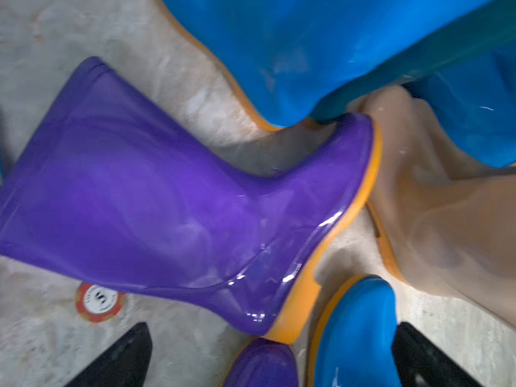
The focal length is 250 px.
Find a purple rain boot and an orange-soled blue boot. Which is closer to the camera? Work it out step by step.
Purple rain boot: pixel (119, 207), depth ≈ 21.3 cm
Orange-soled blue boot: pixel (352, 371), depth ≈ 24.7 cm
Comparison: 21.3 < 24.7
Answer: purple rain boot
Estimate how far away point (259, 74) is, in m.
0.235
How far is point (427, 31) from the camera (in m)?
0.119
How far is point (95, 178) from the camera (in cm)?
20.8
